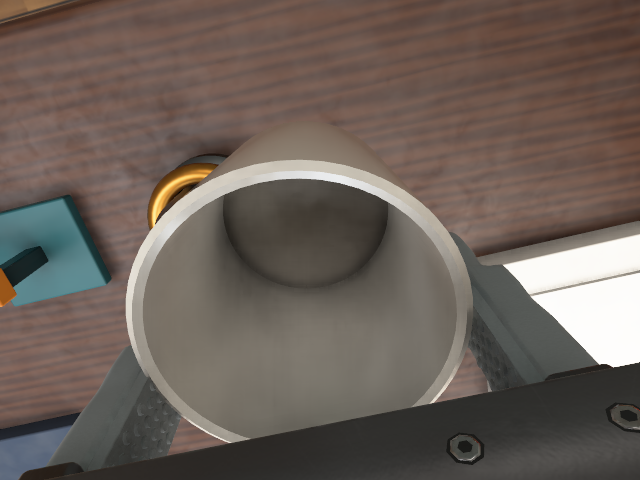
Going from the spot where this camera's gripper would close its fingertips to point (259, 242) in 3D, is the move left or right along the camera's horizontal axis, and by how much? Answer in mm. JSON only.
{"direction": "left", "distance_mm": 26}

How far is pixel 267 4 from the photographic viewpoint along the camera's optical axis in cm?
43.2

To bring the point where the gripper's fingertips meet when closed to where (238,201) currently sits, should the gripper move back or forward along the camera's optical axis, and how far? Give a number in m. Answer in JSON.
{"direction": "forward", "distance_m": 0.031}

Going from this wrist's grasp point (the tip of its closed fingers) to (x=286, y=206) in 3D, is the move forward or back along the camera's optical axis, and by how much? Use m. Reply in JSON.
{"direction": "forward", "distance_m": 0.033}

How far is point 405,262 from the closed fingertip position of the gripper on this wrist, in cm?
3.5

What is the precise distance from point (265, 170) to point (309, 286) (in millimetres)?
119

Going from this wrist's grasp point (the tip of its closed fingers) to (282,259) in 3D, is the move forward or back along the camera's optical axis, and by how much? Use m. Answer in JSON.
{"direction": "forward", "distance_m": 0.042}

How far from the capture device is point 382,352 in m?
0.14

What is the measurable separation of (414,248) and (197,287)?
2.99 inches

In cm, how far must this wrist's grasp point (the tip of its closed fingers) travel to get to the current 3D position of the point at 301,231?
4.3

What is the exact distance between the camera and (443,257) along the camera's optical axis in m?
0.10

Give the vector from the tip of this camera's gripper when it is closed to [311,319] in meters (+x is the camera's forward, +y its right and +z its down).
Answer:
(0.024, -0.002, 0.017)

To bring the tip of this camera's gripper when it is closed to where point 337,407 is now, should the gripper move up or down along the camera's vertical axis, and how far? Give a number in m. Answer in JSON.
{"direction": "down", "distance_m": 0.036}

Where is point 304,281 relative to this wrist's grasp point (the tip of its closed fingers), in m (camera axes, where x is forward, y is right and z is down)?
(0.047, -0.005, 0.003)

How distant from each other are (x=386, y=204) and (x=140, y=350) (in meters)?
0.12

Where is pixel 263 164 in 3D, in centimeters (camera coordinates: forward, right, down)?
(8.8, -1.2, -1.6)

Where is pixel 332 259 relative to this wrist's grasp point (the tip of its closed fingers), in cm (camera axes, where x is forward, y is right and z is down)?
(4.3, 0.8, -0.8)

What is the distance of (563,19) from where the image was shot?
44.3 cm

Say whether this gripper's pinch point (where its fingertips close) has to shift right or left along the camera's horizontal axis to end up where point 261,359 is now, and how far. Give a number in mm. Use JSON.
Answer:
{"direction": "left", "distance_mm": 19}

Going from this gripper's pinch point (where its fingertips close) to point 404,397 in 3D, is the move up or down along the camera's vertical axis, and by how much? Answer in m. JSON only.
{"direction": "down", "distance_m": 0.028}
